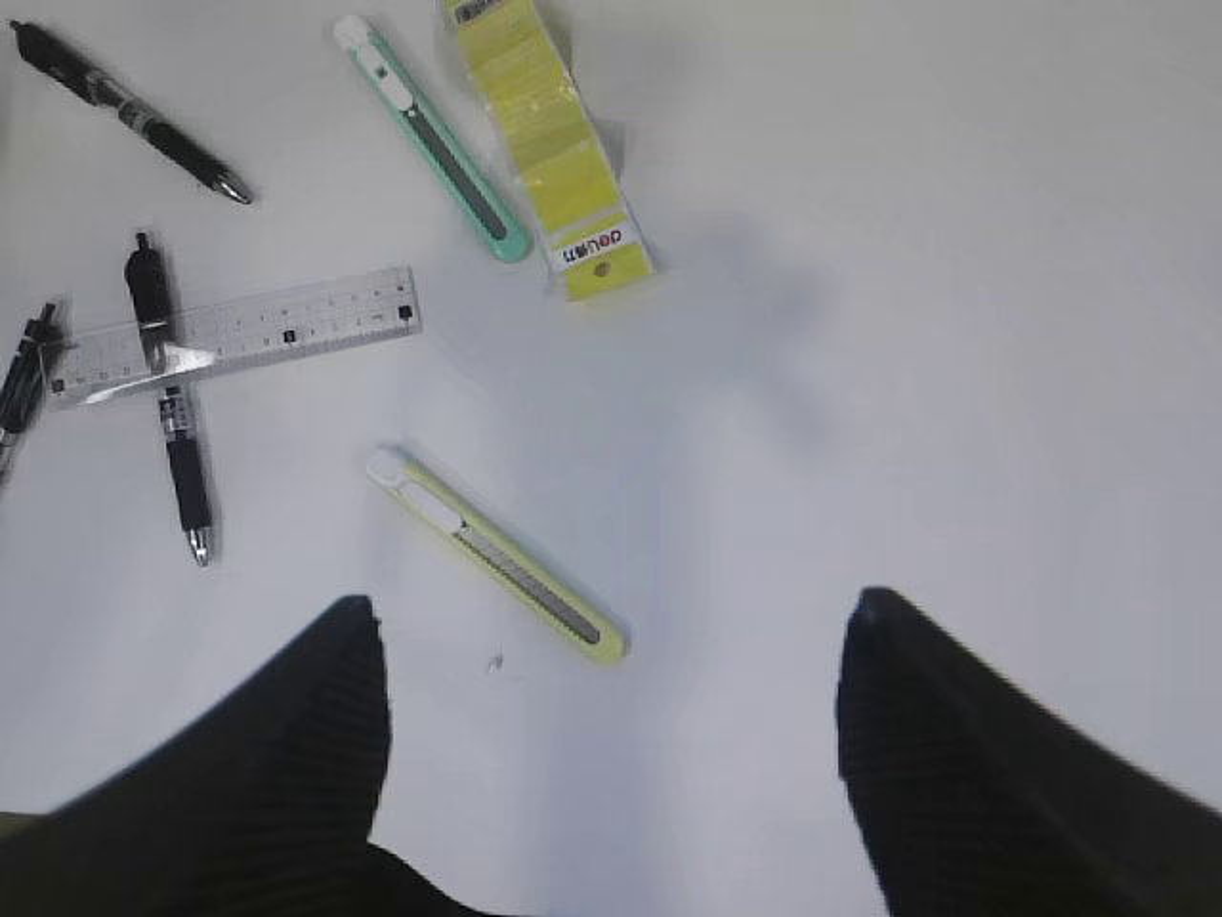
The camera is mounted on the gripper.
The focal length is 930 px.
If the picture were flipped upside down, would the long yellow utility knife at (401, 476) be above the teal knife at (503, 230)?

yes

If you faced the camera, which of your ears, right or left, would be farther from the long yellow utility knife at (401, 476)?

left

